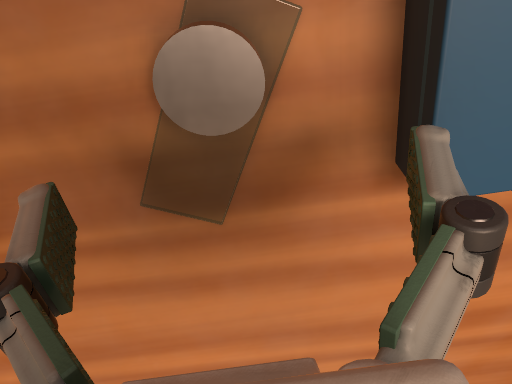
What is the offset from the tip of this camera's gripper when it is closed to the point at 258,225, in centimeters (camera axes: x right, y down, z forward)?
(1.0, 2.8, 10.6)

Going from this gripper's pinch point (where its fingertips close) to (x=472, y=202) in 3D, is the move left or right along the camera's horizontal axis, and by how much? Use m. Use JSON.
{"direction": "right", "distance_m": 0.067}

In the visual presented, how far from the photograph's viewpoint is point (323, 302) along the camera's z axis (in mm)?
311

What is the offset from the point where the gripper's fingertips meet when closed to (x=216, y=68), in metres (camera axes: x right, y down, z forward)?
(-0.011, -0.056, 0.033)

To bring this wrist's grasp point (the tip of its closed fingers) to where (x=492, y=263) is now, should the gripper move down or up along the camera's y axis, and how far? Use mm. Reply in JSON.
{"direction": "down", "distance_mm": 24}

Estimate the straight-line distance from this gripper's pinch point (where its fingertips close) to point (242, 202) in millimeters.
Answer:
96

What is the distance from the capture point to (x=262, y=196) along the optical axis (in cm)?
25.1

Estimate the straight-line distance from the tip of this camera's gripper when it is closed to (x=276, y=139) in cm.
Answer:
7.9

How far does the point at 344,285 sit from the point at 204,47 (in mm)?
205

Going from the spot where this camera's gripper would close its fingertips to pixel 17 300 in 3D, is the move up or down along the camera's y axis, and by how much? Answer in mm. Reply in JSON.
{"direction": "down", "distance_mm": 33}

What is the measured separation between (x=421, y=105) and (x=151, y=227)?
0.179 metres

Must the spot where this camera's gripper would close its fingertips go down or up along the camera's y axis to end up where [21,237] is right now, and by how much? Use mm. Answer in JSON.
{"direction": "down", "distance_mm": 19}

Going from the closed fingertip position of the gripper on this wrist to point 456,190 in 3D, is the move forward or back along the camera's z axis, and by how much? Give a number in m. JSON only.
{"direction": "back", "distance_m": 0.045}

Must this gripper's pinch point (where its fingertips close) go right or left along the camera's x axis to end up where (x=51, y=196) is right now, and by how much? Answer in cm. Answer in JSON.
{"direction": "left", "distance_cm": 6.8}

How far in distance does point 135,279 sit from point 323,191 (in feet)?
0.495

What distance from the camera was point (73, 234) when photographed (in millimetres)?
157

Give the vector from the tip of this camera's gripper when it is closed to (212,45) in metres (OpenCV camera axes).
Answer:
(-0.012, -0.065, 0.027)

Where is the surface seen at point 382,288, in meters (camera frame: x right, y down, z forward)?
(0.099, 0.076, 0.305)

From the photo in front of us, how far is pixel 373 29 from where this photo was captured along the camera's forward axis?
19.9 centimetres

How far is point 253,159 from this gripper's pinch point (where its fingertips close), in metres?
0.080
